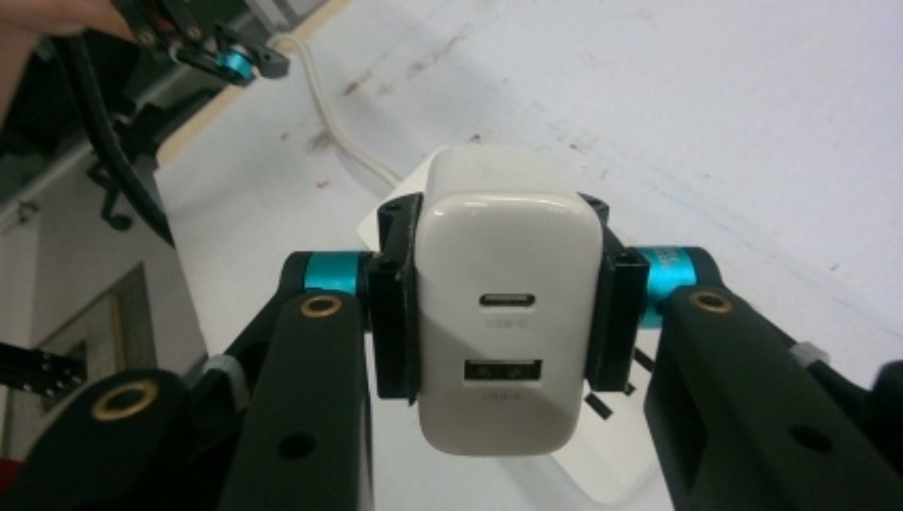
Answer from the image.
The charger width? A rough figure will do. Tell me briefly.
3cm, roughly.
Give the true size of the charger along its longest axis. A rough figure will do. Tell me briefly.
7cm.
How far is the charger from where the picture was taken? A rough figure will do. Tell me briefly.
The charger sits about 8cm away.
